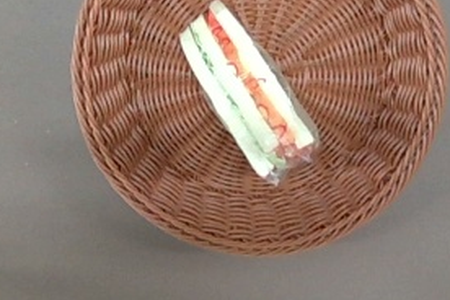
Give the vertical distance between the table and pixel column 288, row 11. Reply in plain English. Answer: Its height is 18 millimeters.
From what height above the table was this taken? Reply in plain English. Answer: The camera is at 549 millimeters.
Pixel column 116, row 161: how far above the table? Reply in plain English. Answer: Its height is 46 millimeters.
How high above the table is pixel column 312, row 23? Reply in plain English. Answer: Its height is 16 millimeters.
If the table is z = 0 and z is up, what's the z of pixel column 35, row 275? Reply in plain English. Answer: It's 0 millimeters up.
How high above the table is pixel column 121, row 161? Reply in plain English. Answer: It's 42 millimeters up.
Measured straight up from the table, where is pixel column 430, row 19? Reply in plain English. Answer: Its height is 54 millimeters.
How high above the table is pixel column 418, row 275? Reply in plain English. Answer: Its height is 0 millimeters.
